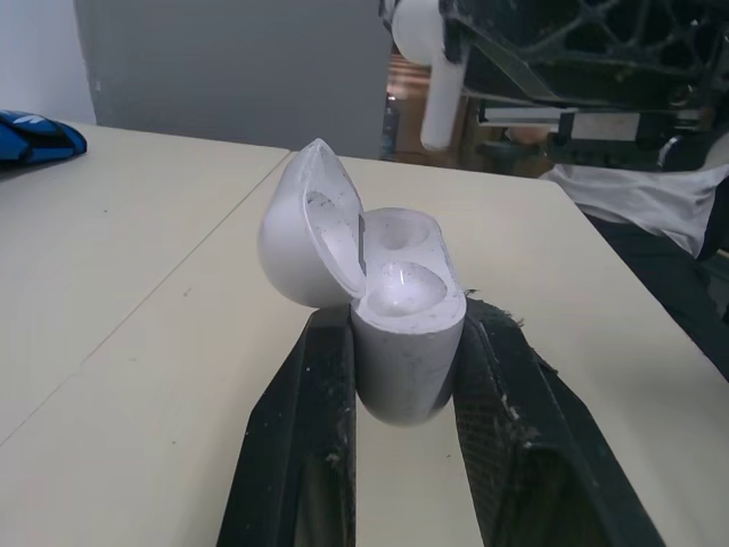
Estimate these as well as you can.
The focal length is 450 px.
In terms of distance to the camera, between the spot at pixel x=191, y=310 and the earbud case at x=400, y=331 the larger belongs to the spot at pixel x=191, y=310.
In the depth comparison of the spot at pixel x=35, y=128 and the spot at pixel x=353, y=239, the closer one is the spot at pixel x=353, y=239.
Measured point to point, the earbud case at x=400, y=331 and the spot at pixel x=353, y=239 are 2.5 cm apart.
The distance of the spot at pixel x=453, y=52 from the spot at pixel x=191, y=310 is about 26.5 cm.
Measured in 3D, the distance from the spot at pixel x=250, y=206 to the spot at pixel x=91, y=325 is 22.0 cm.
